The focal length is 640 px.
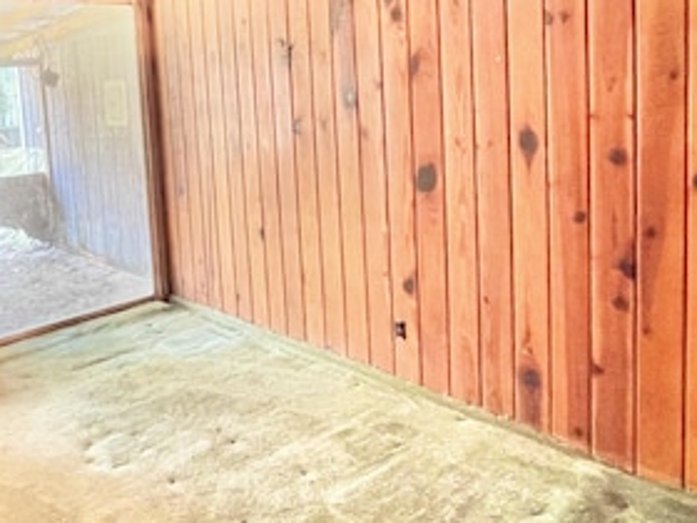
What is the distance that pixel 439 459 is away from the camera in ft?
8.31

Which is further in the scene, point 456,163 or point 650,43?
point 456,163

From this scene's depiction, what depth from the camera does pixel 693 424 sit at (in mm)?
2316

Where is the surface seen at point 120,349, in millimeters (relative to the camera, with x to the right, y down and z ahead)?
(-1241, 464, 3391)

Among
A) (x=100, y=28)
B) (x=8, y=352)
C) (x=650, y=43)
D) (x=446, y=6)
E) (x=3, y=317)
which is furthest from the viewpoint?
(x=100, y=28)

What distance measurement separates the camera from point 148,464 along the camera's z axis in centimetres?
239

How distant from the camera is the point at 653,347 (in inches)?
91.8

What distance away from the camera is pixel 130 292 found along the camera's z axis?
14.8ft

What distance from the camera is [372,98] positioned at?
277cm

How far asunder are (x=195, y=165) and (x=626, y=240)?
2.36 metres

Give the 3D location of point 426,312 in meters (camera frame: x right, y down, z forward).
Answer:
(0.29, 0.18, 2.87)

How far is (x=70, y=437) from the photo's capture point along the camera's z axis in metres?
2.54

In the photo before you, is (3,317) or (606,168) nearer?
(606,168)

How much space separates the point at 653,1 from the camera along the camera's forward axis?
2038 millimetres

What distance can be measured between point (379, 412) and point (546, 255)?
0.93 metres

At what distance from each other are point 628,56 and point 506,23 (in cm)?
41

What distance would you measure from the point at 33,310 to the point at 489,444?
10.1 ft

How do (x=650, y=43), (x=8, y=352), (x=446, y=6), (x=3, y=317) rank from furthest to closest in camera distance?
(x=3, y=317), (x=8, y=352), (x=446, y=6), (x=650, y=43)

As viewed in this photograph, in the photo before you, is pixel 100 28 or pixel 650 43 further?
pixel 100 28

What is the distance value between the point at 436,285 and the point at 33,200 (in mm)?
4938

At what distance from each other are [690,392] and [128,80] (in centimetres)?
398

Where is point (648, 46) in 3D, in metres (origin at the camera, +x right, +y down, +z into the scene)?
(0.87, -0.67, 2.08)

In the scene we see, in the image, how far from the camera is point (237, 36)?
3.23 m
